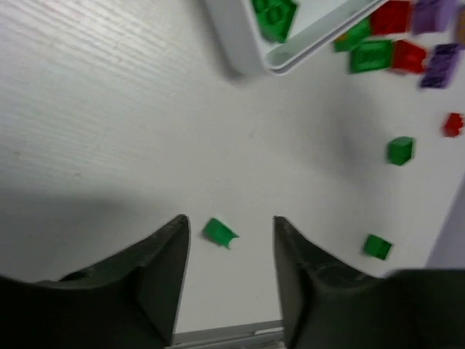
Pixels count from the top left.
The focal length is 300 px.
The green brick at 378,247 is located 39.2 cm from the end effector's fingertips.
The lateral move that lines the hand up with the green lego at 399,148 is 22.3 cm to the right.
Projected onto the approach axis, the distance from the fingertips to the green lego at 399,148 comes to 22.5 cm.
